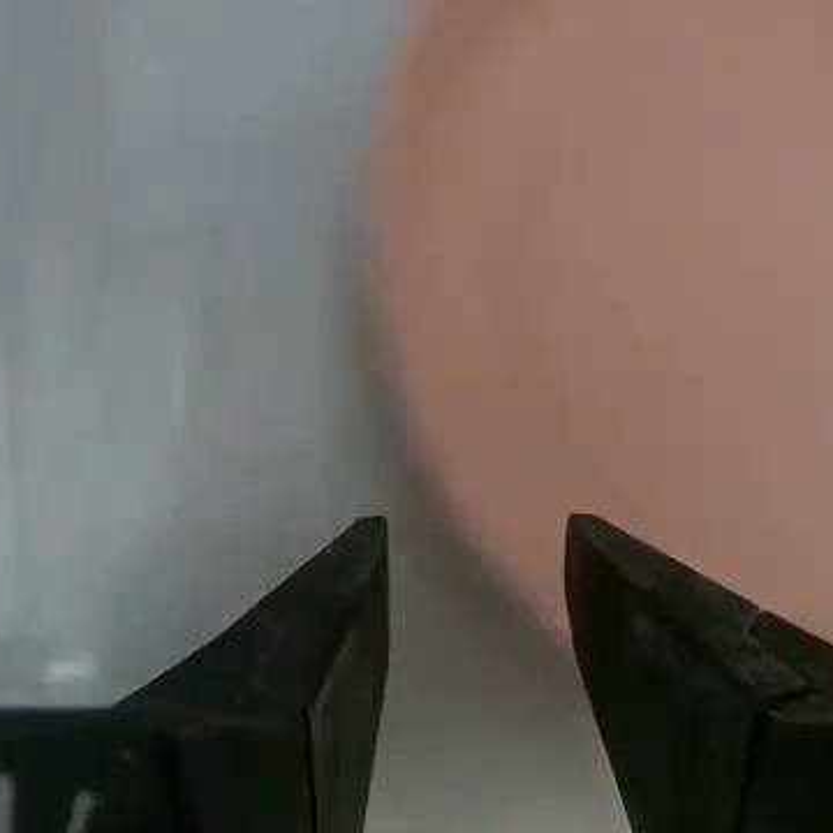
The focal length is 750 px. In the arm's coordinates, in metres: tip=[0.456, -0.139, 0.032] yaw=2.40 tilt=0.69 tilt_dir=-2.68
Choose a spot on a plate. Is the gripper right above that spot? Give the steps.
Plate: pixel (778, 304)
Spot straight below the gripper: (437, 568)
Offset right in the image: about 0.070 m
Offset up in the image: about 0.053 m
Image right, in the arm's axes = (cos(yaw), sin(yaw)) = (cos(2.40), sin(2.40)) = (-0.737, 0.675)
Image up, in the arm's axes = (-sin(yaw), cos(yaw)) = (-0.675, -0.737)
Move = offset right * image right + offset up * image up = 0.070 * (-0.737, 0.675) + 0.053 * (-0.675, -0.737) = (-0.087, 0.008) m
Target = tip + move = (0.456, -0.139) + (-0.087, 0.008) = (0.369, -0.131) m
Length of the move = sqrt((-0.087)^2 + 0.008^2) = 0.087 m
Lined up (within 0.02 m)? 0.087 >= 0.02, so no
